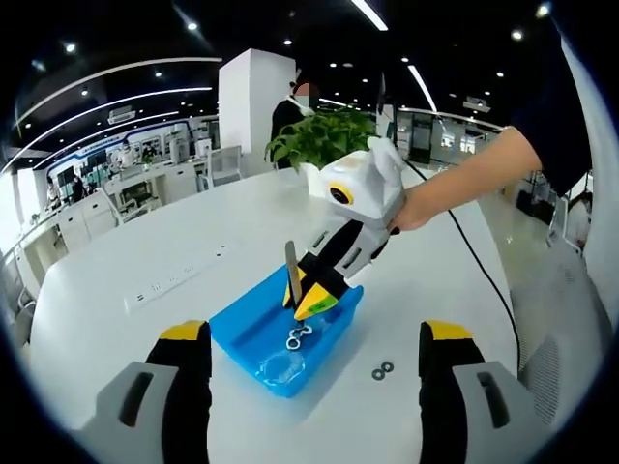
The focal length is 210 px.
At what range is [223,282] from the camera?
1.090 feet

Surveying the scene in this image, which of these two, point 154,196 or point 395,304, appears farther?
point 154,196

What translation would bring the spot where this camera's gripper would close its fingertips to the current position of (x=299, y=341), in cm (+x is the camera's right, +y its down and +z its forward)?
(-2.1, 7.7, 11.4)

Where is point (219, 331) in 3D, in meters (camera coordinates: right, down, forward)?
(-0.113, 0.117, 0.204)

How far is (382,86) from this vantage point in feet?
4.674

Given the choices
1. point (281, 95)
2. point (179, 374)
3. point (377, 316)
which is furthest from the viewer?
point (281, 95)

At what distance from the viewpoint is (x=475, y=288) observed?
0.941 ft

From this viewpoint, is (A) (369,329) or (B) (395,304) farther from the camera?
(B) (395,304)

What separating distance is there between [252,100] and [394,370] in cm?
331.8

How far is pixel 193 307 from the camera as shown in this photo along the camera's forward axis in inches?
10.72

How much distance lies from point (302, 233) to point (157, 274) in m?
0.355

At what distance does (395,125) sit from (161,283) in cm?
206.7

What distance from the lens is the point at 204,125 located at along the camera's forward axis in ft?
14.799

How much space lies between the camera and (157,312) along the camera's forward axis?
9.74 inches

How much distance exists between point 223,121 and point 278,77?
118.9cm

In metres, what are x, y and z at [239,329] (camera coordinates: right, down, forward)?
(-0.096, 0.125, 0.232)

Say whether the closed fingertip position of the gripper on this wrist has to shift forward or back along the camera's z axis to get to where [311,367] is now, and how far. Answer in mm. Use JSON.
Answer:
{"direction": "forward", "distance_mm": 63}

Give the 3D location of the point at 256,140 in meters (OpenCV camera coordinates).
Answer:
(-0.865, -1.409, 2.800)

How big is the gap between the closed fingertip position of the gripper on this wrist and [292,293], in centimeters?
9.4

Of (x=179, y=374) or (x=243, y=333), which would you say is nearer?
(x=179, y=374)

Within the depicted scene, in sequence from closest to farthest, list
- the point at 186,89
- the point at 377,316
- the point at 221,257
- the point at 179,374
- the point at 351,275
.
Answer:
1. the point at 179,374
2. the point at 351,275
3. the point at 377,316
4. the point at 221,257
5. the point at 186,89

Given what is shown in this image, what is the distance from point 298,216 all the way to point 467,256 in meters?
0.470

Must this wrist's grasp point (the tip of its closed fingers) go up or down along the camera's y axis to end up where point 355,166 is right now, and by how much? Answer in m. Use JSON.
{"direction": "up", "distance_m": 0.118}

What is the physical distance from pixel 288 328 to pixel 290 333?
15 mm

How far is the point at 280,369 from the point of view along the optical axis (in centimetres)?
19.5

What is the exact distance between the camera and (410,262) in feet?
1.246

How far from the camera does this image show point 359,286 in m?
0.249
